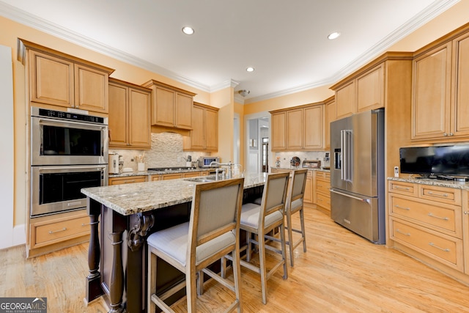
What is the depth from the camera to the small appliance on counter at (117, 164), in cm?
299.6
